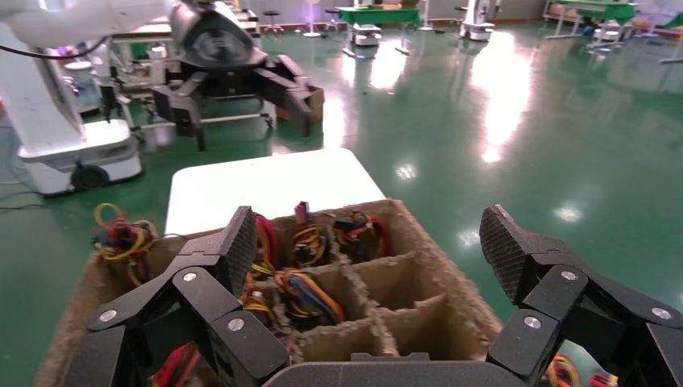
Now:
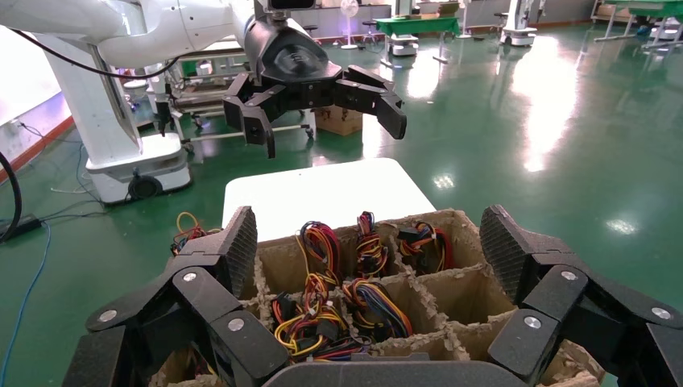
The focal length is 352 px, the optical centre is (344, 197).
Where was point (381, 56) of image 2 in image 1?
[343, 46]
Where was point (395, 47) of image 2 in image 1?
[357, 36]
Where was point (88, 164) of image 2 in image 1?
[22, 153]
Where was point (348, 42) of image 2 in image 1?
[311, 30]
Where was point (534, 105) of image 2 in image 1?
[490, 98]
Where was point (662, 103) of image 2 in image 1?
[603, 100]
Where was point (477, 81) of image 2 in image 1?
[437, 74]
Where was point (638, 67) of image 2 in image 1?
[583, 65]
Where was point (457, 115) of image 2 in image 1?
[416, 107]
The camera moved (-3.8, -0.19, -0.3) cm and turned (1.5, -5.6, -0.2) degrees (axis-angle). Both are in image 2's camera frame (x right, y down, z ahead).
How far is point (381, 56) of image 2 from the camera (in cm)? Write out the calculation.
Same point in image 1: (343, 46)
Lens distortion: small
Without the rotation = (343, 46) rotated by (-1.5, 5.6, 0.2) degrees = (378, 56)
Shift in x = 378 - 381 = -3 px, too small to triangulate
Estimated depth: about 581.4 cm
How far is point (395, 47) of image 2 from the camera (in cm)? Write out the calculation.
Same point in image 1: (357, 36)
Lens distortion: small
Without the rotation = (357, 36) rotated by (-1.5, 5.6, 0.2) degrees = (392, 46)
Shift in x = 392 - 395 = -3 px, too small to triangulate
Estimated depth: about 593.7 cm
